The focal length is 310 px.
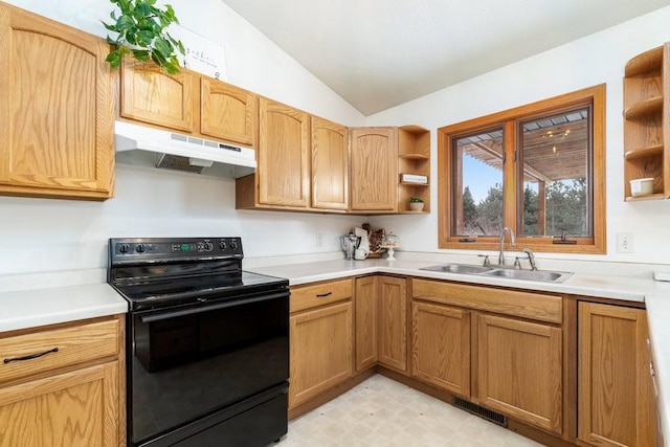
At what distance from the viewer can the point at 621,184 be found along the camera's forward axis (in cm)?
193

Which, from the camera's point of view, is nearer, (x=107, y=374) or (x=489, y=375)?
(x=107, y=374)

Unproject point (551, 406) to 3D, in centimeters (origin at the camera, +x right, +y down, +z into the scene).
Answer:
(115, 98, 167)

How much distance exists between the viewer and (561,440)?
66.4 inches

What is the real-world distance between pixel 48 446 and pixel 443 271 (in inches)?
86.8

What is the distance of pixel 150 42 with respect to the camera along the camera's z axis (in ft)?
5.02

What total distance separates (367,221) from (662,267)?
221 cm

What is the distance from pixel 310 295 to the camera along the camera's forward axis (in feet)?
6.63

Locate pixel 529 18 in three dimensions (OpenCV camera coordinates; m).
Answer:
(1.21, -1.28, 1.96)

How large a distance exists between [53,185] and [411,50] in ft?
7.82

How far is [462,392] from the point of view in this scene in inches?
79.4

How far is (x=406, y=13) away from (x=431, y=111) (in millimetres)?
964

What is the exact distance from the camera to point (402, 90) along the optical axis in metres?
2.88

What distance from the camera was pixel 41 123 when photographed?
52.7 inches

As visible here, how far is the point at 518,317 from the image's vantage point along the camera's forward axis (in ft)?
5.88

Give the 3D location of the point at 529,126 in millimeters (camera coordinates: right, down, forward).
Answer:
(1489, -746, 2404)

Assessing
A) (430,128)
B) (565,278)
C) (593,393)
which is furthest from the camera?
(430,128)

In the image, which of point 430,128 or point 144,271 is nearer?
point 144,271

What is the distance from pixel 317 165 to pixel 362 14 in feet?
3.57

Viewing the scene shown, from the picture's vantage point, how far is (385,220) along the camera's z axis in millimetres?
3223

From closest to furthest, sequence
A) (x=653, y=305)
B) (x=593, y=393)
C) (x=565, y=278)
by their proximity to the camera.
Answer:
(x=653, y=305) < (x=593, y=393) < (x=565, y=278)

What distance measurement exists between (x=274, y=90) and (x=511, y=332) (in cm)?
242

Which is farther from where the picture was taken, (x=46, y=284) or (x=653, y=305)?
(x=46, y=284)
